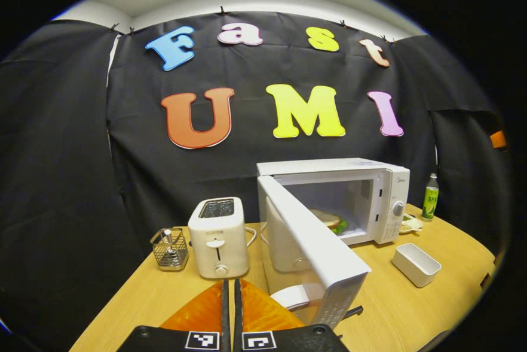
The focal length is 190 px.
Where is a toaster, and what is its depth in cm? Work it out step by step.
Pixel: (217, 222)
Endpoints: (190, 241), (245, 235)
Size in pixels = √((245 − 190)² + (241 − 235)²) = 55 px
Actual size ≈ 11.1 cm
Depth = focal length × actual size / size in pixels = 190 × 11.1 / 55 = 38.3 cm
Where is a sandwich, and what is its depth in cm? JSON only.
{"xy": [331, 220], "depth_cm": 45.4}
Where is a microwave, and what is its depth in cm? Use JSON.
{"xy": [353, 188], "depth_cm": 48.3}
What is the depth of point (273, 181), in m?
0.333
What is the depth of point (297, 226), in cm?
15.3
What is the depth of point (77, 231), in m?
0.510
